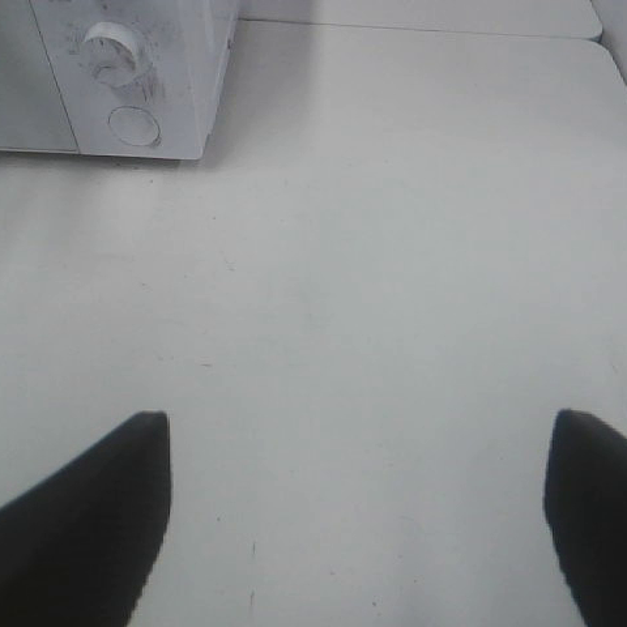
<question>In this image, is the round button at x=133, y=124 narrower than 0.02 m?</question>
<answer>No.</answer>
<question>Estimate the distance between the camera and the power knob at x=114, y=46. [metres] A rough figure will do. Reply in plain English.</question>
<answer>0.42 m.</answer>
